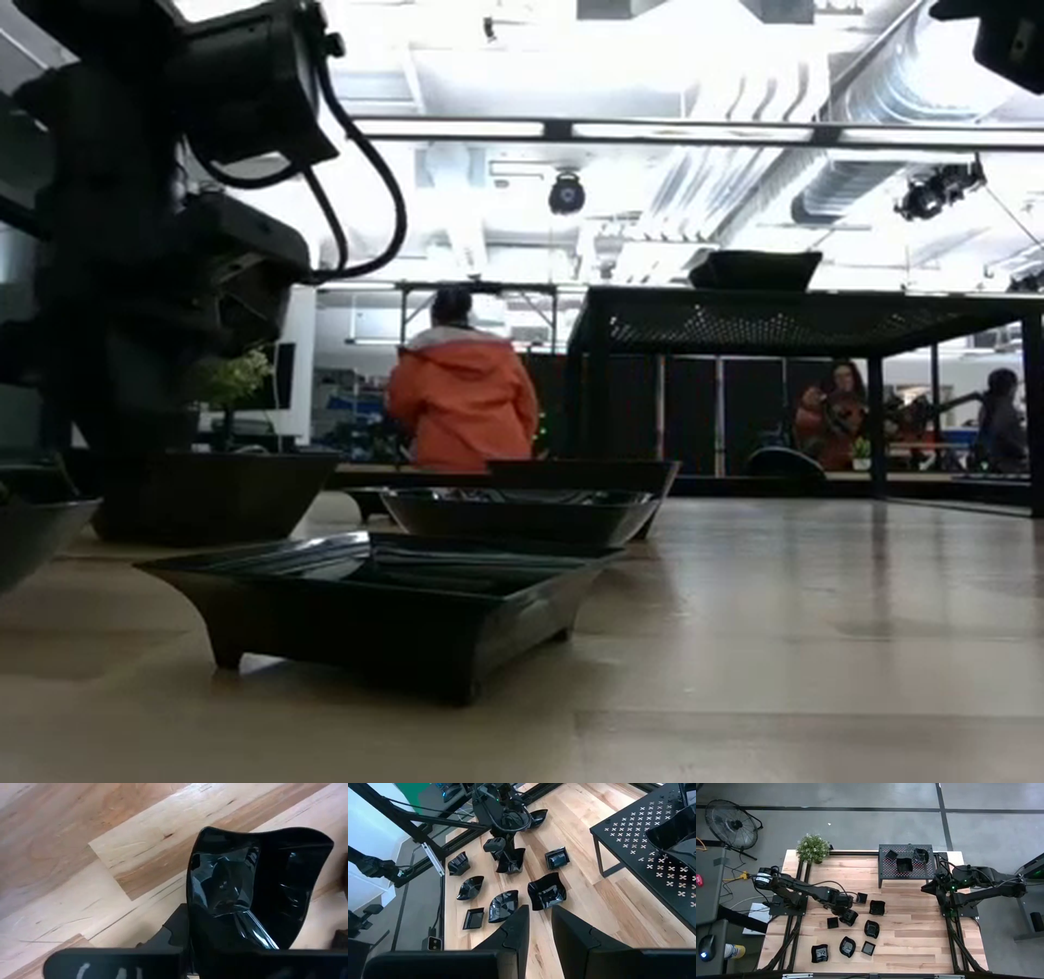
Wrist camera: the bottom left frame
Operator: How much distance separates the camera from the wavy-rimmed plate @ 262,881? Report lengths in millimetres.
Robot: roughly 112 mm
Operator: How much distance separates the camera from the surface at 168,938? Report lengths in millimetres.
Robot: roughly 64 mm
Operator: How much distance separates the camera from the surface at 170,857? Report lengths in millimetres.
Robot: roughly 110 mm
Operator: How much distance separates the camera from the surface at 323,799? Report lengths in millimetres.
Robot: roughly 126 mm
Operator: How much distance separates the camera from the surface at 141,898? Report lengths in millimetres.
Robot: roughly 115 mm
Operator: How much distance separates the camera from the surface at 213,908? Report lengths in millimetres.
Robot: roughly 109 mm
